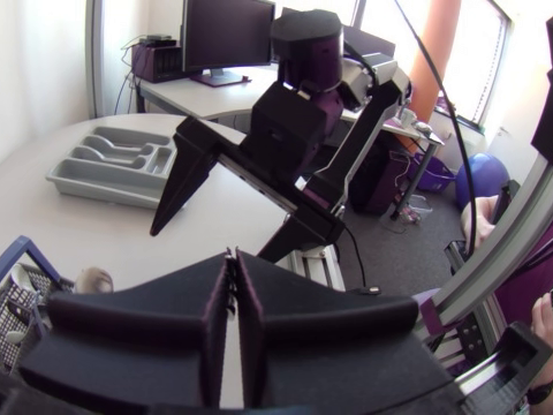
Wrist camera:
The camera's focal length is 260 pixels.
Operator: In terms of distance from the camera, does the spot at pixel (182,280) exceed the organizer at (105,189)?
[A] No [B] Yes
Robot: A
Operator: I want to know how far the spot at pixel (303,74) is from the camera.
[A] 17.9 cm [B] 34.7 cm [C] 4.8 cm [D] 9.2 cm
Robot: A
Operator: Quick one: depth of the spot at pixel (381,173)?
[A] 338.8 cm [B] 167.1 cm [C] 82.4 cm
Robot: B
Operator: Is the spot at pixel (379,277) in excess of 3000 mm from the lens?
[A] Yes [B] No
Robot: B
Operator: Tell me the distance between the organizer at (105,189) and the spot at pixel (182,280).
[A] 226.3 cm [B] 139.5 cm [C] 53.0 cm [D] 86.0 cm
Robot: C
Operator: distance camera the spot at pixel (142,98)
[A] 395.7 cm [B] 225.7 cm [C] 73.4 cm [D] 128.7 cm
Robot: D
